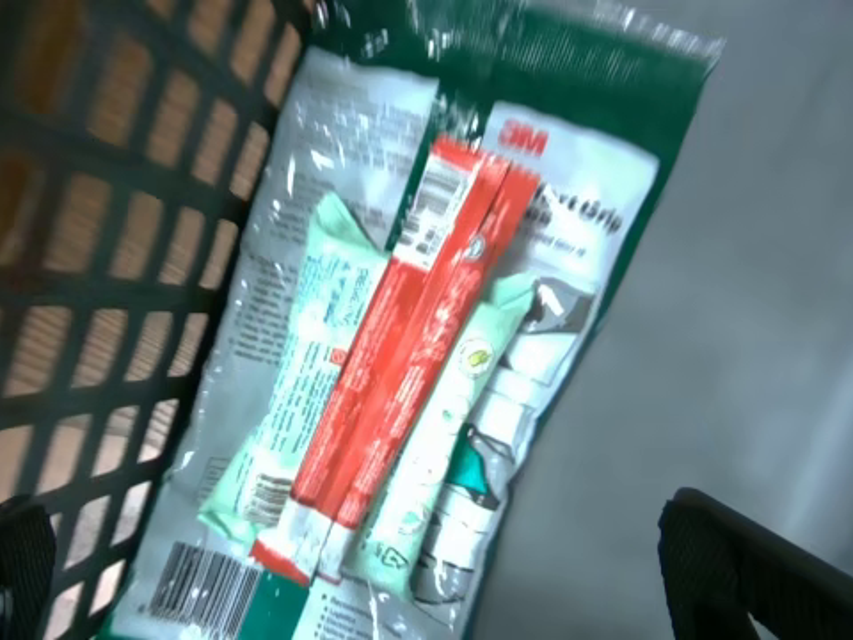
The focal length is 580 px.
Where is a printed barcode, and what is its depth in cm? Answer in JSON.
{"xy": [207, 585], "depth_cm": 23.3}
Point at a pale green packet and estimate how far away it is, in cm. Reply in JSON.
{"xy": [381, 559], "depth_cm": 20.0}
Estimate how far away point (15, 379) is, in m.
0.164
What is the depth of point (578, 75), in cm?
20.6
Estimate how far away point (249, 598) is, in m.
0.231
